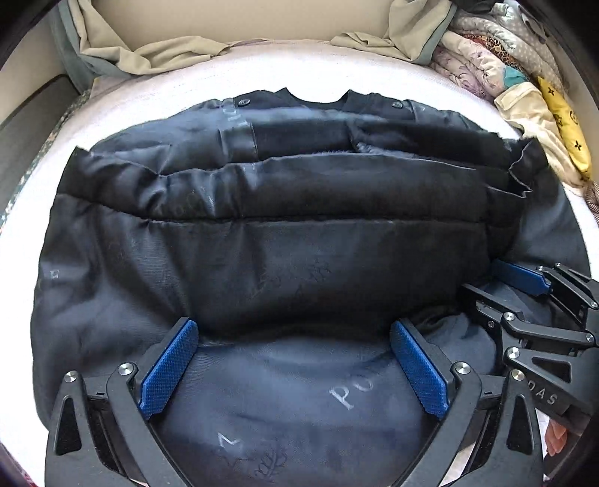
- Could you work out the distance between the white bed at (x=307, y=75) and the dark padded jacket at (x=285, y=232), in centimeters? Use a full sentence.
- The 3D distance between the white bed at (x=307, y=75) and the dark padded jacket at (x=285, y=232) comes to 41.0 centimetres.
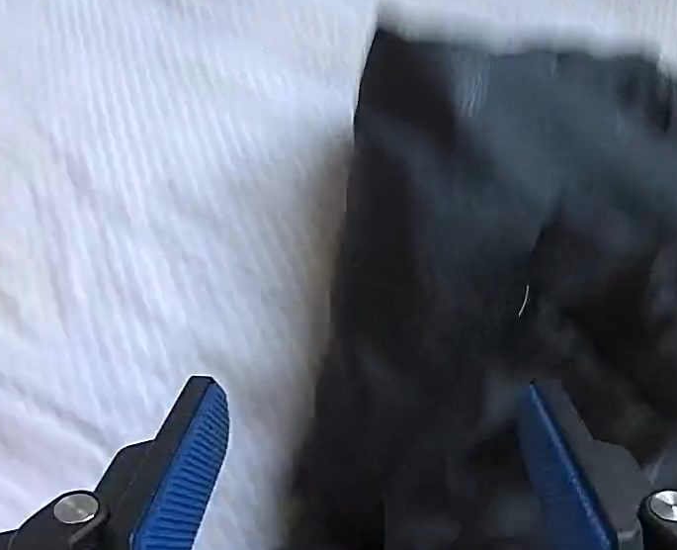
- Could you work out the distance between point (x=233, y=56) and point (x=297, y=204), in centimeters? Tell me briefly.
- The 3D distance between point (x=233, y=56) and point (x=297, y=204) comes to 8.5 centimetres.
